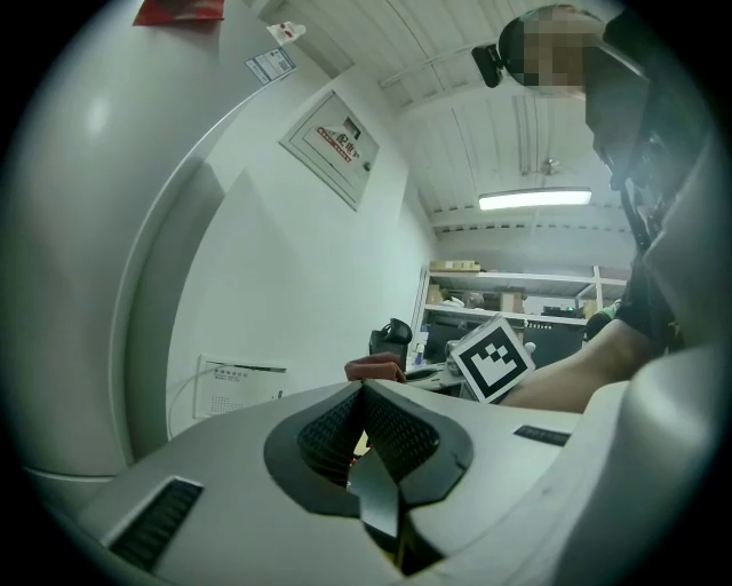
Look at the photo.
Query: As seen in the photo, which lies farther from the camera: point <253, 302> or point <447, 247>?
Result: point <447, 247>
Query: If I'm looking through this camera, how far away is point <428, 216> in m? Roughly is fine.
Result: 2.3 metres
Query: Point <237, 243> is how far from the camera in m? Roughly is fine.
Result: 0.4 metres
